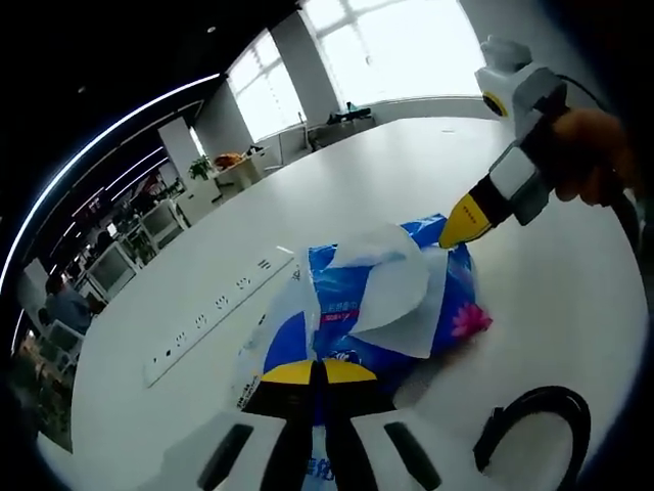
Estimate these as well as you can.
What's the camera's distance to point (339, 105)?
about 2400 millimetres
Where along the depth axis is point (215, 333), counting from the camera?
about 239 millimetres
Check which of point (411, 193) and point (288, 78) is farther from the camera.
point (288, 78)
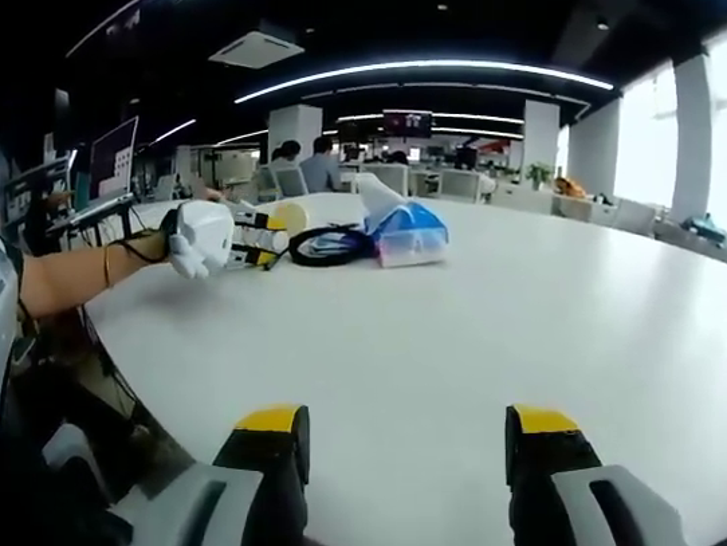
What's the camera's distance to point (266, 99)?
about 4684 millimetres
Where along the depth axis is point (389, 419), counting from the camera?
about 157 millimetres
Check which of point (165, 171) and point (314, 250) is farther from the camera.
point (165, 171)
